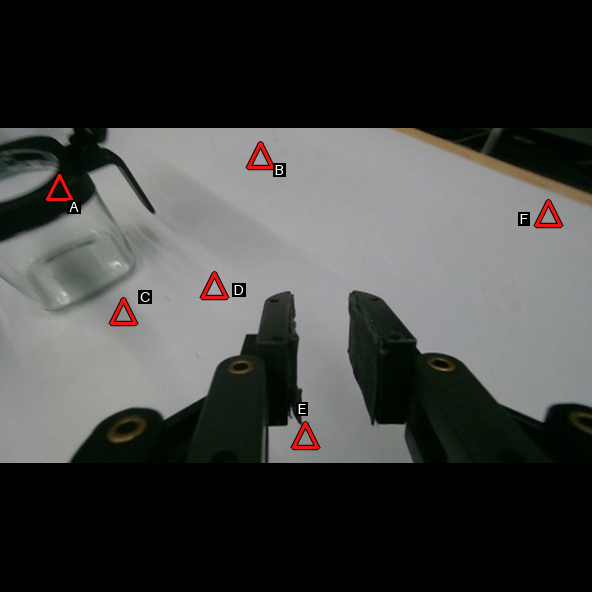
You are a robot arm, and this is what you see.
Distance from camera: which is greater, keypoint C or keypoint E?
keypoint C

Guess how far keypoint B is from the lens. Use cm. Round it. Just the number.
35

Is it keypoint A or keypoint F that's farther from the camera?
keypoint F

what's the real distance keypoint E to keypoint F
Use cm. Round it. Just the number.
32

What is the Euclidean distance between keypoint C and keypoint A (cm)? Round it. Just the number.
9

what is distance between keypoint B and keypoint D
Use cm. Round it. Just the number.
19

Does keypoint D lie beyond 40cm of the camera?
No.

